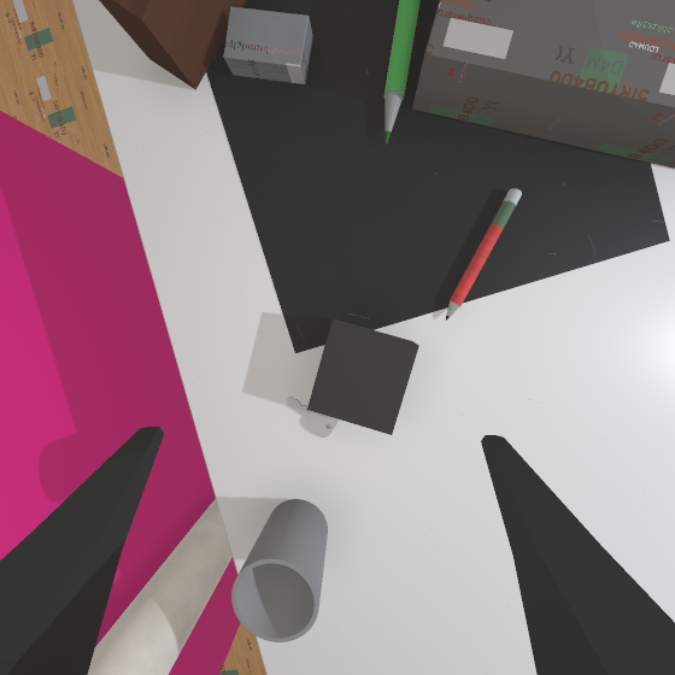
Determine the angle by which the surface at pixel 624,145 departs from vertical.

0°

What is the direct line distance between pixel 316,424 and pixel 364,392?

6 cm

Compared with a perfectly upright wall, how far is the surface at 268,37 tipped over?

90°

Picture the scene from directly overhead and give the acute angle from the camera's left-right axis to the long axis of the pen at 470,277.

63°

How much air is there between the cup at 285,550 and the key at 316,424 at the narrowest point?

6 cm

